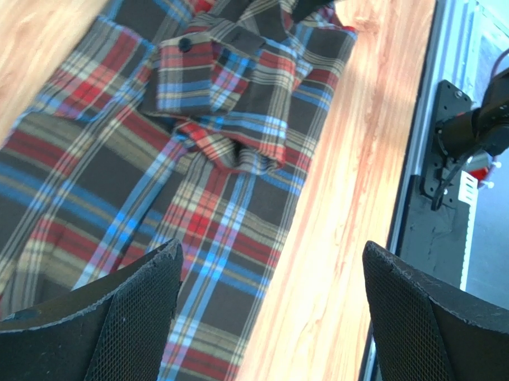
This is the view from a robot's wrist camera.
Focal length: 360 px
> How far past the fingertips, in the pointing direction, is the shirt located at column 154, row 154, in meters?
~0.171 m.
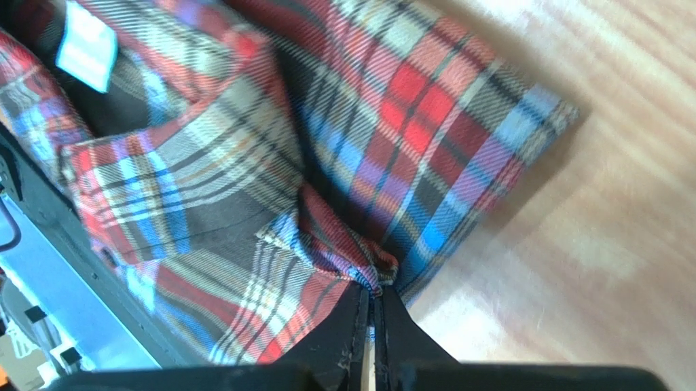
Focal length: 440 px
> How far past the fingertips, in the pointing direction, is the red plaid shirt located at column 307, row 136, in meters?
~0.042 m.
